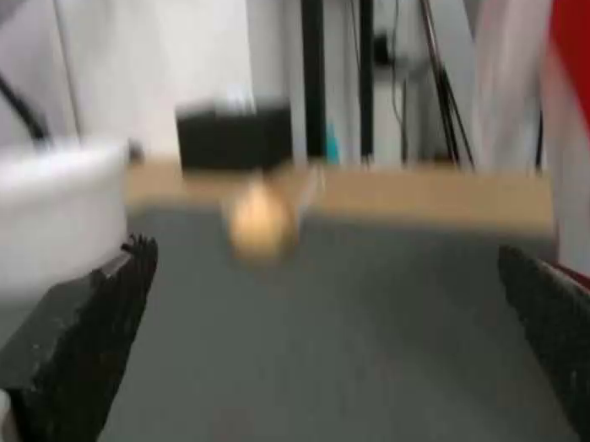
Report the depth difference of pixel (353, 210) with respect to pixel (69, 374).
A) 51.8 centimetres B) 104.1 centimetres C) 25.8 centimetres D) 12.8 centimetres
A)
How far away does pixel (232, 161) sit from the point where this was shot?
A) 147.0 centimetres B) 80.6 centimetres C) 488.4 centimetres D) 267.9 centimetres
B)
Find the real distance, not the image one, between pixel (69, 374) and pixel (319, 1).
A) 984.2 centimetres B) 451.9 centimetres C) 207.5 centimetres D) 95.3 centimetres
D)
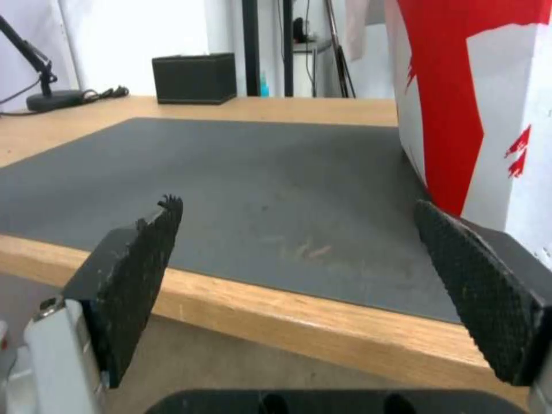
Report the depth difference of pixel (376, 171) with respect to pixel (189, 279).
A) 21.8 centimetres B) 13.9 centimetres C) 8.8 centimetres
B)
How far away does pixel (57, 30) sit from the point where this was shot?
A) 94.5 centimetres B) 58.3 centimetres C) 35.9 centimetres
A)
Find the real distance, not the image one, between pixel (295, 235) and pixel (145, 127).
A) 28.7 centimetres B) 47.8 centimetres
B)
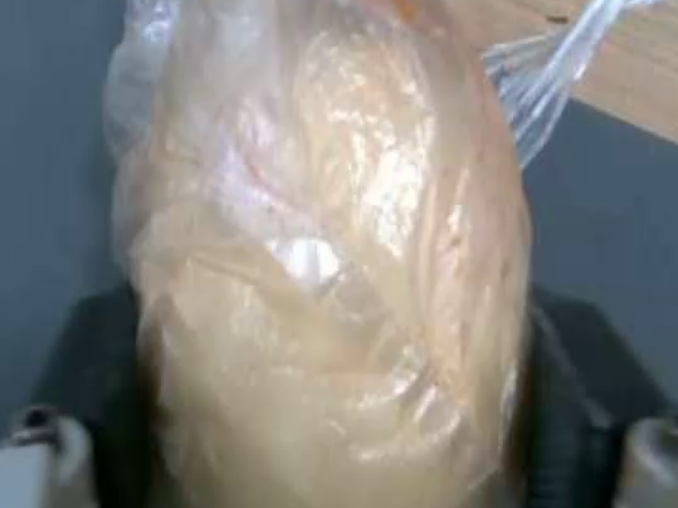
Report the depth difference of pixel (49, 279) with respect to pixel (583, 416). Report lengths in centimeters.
2.8 centimetres
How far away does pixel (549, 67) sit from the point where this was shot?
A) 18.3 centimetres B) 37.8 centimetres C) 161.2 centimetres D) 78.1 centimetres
A)
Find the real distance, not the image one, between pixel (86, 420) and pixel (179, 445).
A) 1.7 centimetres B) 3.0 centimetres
A)
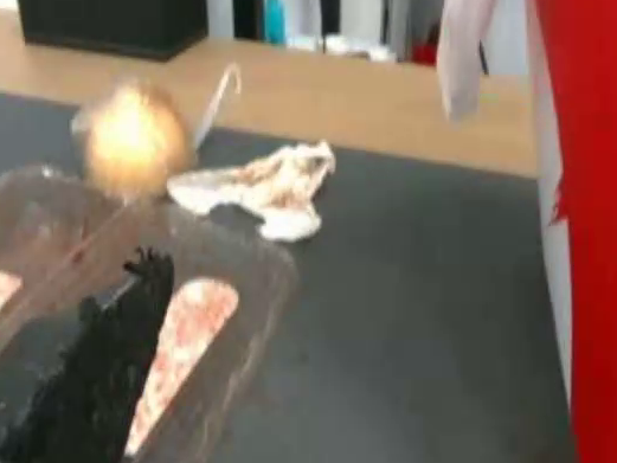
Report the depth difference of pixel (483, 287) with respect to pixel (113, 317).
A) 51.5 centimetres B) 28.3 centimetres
B)
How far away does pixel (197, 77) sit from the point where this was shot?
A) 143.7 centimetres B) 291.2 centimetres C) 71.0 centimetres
C)
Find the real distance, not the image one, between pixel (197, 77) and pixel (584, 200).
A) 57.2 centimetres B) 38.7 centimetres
A)
